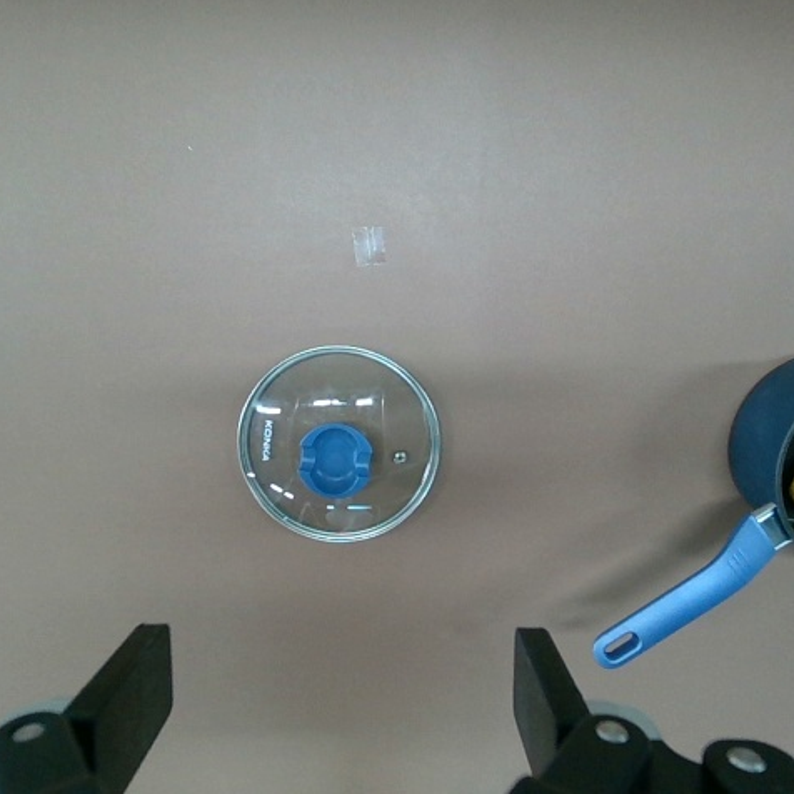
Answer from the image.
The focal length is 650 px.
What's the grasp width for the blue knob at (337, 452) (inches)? I'd estimate 2.1 inches.
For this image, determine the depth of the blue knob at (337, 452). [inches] Looks like 19.8 inches.
